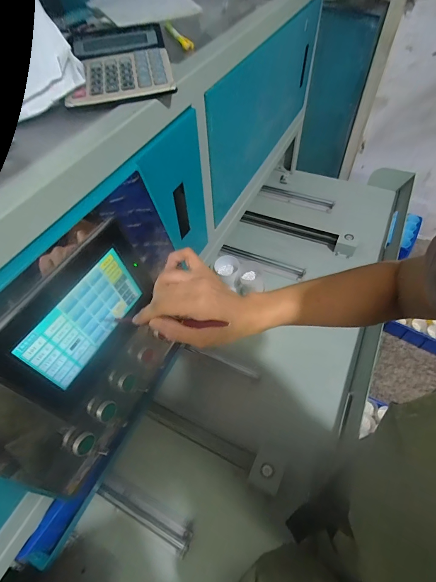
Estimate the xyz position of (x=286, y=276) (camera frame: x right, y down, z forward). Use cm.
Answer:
(20.9, -4.5, 93.2)

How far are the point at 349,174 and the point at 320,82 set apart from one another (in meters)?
0.450

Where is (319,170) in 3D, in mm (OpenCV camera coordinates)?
(507, -599, 1514)

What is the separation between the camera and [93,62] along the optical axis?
42.3cm

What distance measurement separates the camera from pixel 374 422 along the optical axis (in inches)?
42.88

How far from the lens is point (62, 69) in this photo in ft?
1.216

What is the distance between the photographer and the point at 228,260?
797 millimetres

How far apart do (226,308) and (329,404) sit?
50.3cm

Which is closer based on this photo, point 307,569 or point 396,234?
point 307,569

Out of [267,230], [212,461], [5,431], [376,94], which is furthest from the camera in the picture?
[376,94]

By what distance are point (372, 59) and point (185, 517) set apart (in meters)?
1.614

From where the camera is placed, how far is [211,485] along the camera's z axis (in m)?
0.633

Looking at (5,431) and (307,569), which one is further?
(5,431)

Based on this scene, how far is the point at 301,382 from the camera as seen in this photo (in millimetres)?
732

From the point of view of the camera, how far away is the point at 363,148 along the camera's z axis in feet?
4.655

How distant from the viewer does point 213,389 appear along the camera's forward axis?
720mm

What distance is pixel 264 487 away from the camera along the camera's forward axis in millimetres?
584

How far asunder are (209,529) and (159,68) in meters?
0.789

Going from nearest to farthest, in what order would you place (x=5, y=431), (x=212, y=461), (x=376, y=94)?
(x=5, y=431) < (x=212, y=461) < (x=376, y=94)

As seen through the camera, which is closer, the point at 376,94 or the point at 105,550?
the point at 105,550

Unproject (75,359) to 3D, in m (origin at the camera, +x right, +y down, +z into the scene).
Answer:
(-0.166, 0.079, 0.353)

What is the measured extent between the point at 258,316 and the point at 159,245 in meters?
0.190

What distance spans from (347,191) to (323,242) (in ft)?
1.034
